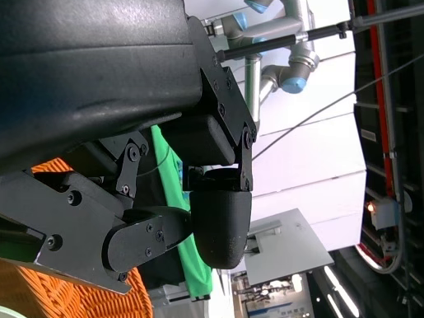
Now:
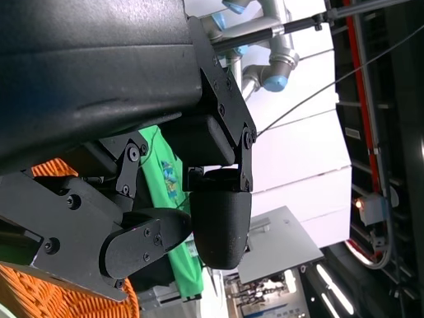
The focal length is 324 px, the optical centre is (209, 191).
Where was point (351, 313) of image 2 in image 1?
[357, 316]
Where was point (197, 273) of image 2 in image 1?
[207, 274]
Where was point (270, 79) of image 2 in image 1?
[289, 80]
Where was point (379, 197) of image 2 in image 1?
[392, 201]
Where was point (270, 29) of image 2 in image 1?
[293, 35]
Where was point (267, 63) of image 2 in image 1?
[287, 64]
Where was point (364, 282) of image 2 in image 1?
[371, 286]
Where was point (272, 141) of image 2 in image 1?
[289, 142]
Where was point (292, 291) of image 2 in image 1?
[298, 290]
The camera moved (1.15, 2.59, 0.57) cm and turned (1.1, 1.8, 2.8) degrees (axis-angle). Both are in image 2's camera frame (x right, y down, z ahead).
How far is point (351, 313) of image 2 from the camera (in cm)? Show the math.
Match in image 1: (357, 316)
Lens distortion: small
Without the rotation = (357, 316) rotated by (-1.1, -1.8, -2.8) degrees = (352, 314)
Disparity in x = 352 - 351 = 1 px, too small to triangulate
Estimated depth ≈ 466.3 cm
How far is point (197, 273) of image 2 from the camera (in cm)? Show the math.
Match in image 1: (207, 274)
Lens distortion: small
Without the rotation = (207, 274) rotated by (-1.1, -1.8, -2.8) degrees = (201, 281)
Disparity in y = 281 - 273 = 8 px, too small to triangulate
Estimated depth ≈ 99.7 cm
